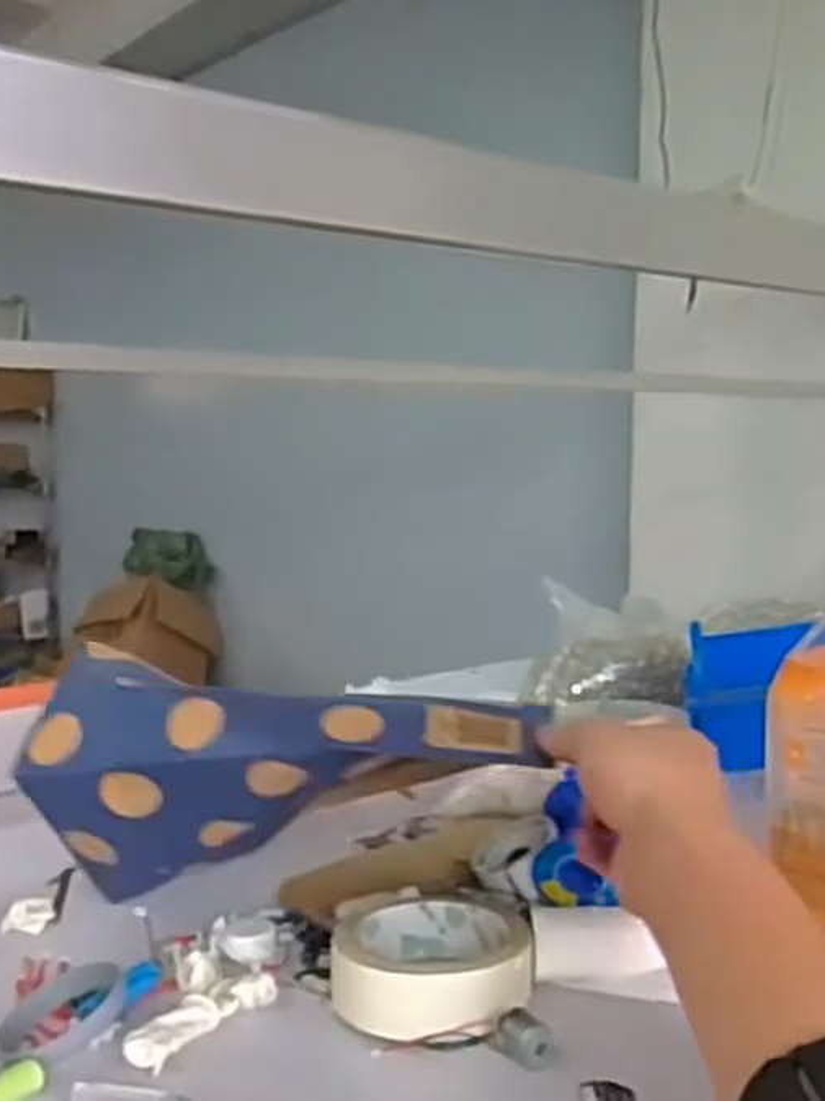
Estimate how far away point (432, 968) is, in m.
0.543
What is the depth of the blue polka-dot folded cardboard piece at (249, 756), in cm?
58.9
